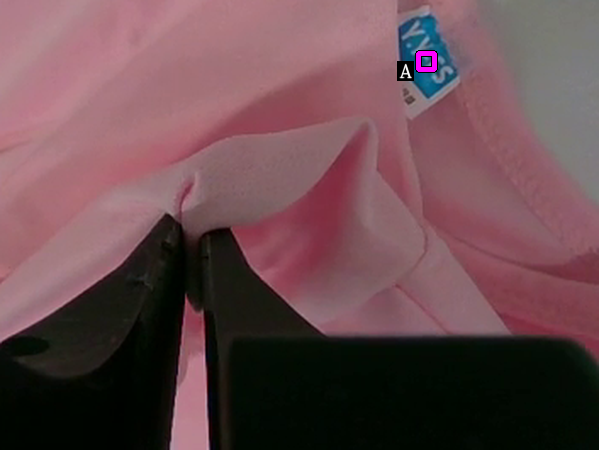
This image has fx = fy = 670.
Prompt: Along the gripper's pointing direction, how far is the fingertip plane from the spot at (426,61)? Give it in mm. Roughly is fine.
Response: 49mm ahead.

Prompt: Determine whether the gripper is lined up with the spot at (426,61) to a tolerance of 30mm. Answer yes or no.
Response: No

